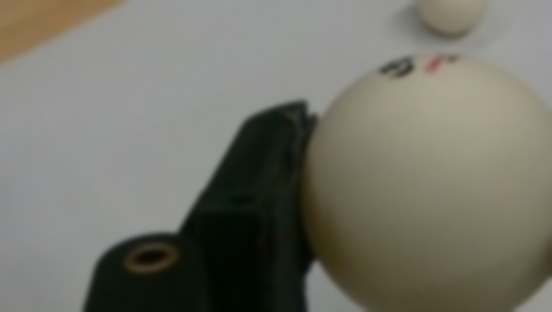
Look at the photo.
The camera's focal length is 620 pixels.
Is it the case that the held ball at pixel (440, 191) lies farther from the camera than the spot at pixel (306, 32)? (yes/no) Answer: no
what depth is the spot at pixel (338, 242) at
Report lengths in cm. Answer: 7.5 centimetres
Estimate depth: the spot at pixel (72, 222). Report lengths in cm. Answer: 28.9 centimetres
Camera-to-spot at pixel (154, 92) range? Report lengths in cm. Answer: 33.7 centimetres
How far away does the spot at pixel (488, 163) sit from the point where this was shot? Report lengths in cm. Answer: 6.7 centimetres
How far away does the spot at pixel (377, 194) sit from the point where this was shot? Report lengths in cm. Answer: 7.0 centimetres
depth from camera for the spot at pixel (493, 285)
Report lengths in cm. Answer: 6.8 centimetres
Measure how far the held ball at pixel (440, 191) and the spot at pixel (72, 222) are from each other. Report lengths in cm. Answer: 24.7 centimetres
